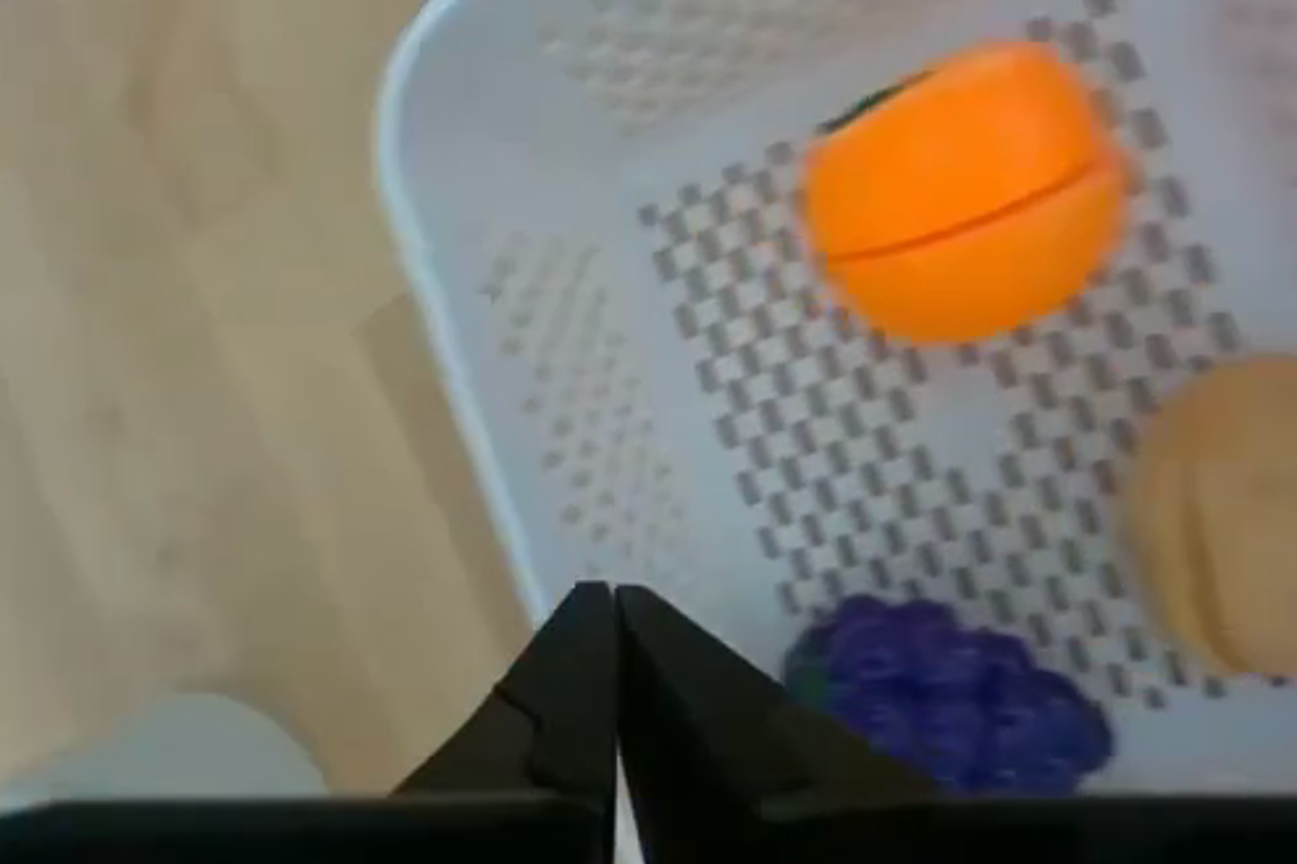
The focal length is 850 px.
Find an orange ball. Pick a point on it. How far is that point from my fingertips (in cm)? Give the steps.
Where the fingertips would meet: pixel (618, 630), depth: about 11.0 cm
Orange ball: pixel (967, 190), depth: about 13.4 cm
Ahead = object depth - fingertip depth = 13.4 - 11.0 = 2.4 cm
Right of the fingertips: about 5.8 cm
Down from the fingertips: about -6.5 cm
Total distance = sqrt(ahead^2 + right^2 + down^2) = sqrt(2.4^2 + 5.8^2 + (-6.5)^2) = 9.0 cm
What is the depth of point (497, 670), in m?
0.233
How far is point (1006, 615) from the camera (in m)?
0.183
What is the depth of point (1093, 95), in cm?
16.2
